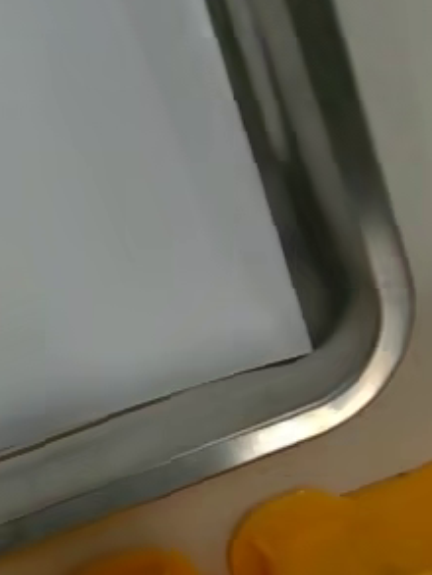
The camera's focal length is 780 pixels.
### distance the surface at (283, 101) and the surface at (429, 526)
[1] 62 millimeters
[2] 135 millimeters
[2]

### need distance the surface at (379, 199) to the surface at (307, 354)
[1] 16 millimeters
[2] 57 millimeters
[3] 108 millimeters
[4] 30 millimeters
[2]

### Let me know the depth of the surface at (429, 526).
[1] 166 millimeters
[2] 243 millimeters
[2]

